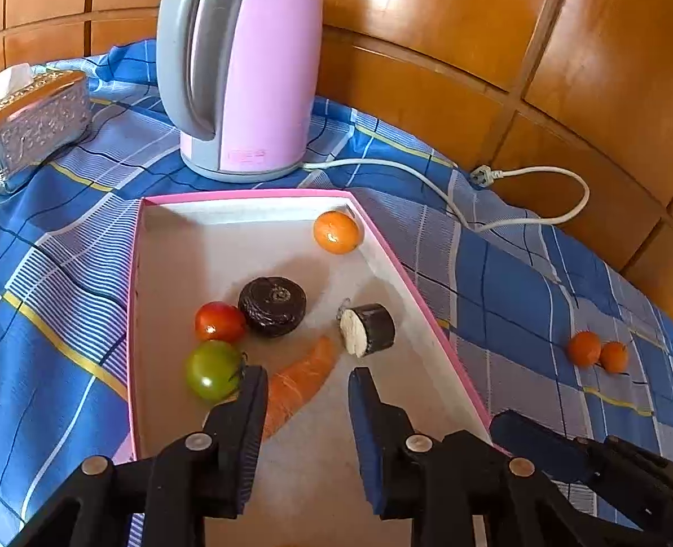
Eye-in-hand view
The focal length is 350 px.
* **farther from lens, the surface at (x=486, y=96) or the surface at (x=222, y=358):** The surface at (x=486, y=96).
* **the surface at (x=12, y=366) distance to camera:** 5.4 inches.
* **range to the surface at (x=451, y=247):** 13.7 inches.
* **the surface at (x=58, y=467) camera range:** 4.5 inches.
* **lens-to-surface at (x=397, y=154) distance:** 18.9 inches.
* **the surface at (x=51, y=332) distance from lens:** 6.4 inches.
